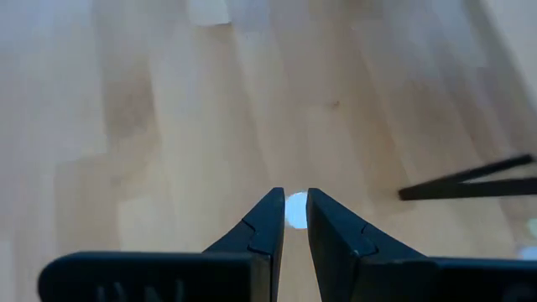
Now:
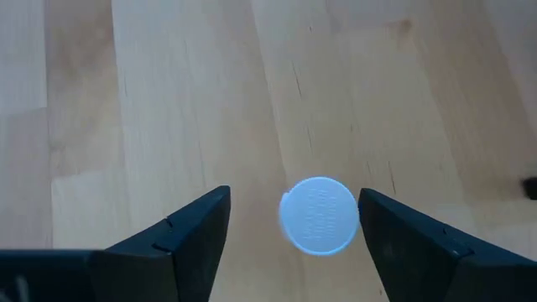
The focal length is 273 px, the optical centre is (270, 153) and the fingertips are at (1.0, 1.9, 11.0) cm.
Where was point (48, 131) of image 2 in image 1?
[110, 170]
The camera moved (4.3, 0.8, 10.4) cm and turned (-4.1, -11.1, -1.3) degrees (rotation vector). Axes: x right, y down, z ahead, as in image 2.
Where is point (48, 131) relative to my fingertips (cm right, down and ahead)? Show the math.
In image 1: (110, 170)
Lens distortion: small
Corrected for the turn = (110, 170) rotated by (4.1, 11.1, 1.3) degrees = (175, 147)
Shift in x = 175 − 48 = 127 px
Pixels from centre = 175 − 270 = -95 px
Depth = (focal length × move right − pixels from centre × move ahead) ÷ shift = (273 × 4.3 − (-95) × 10.4) ÷ 127 = (1173.9 − (-988)) ÷ 127 = 2161.9 ÷ 127 = 17.0 cm
Right of the camera ≈ -14.1 cm
Down from the camera ≈ -1.4 cm
From the fingertips = (right, down, depth) − fingertips = (-14.1, -1.4, 17.0) − (1.0, 1.9, 11.0) = (-15.1, -3.3, 6.0) cm
Would closing now pinch that exact spot? no
